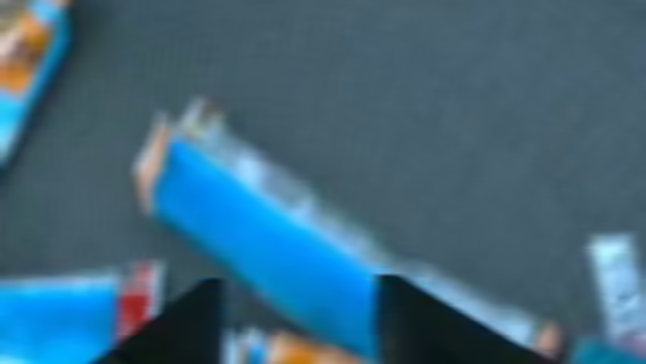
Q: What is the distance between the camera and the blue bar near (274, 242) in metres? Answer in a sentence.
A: The range from the camera to the blue bar near (274, 242) is 0.173 metres.
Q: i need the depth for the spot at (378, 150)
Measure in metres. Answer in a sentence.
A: The range from the camera to the spot at (378, 150) is 0.187 metres.
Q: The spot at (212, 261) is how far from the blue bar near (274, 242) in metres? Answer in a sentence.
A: The distance from the blue bar near (274, 242) to the spot at (212, 261) is 0.025 metres.
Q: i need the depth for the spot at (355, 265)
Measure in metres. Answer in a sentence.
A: The camera is separated from the spot at (355, 265) by 0.167 metres.
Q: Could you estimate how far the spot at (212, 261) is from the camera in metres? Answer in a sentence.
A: Along the camera's viewing axis, the spot at (212, 261) is 0.185 metres out.
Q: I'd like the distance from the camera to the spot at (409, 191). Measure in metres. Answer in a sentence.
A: In camera coordinates, the spot at (409, 191) has a depth of 0.183 metres.
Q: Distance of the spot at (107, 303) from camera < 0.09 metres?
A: No
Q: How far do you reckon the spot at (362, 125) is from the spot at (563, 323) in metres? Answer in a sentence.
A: The spot at (563, 323) lies at a distance from the spot at (362, 125) of about 0.081 metres.
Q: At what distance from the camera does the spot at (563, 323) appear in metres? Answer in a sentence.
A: The camera's distance to the spot at (563, 323) comes out to 0.166 metres.
